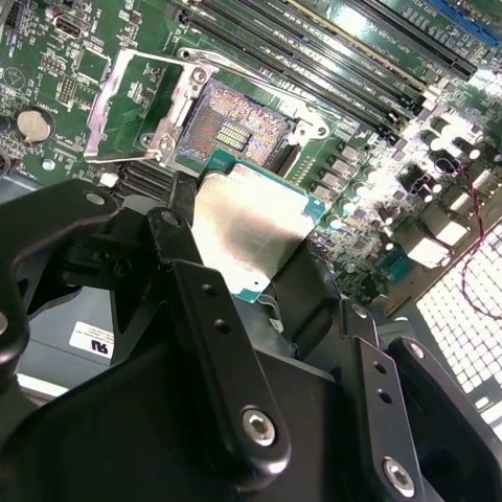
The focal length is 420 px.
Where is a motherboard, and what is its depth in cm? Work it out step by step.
Position in the image: (373, 104)
Endpoints: (7, 151), (501, 151)
Apparent size = 501 − 7 = 494 px
True size ≈ 31.5 cm
Distance from the camera = focal length × true size / apparent size = 420 × 31.5 / 494 = 26.8 cm
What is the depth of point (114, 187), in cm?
27.2
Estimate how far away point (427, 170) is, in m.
0.270
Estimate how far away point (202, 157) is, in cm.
26.5
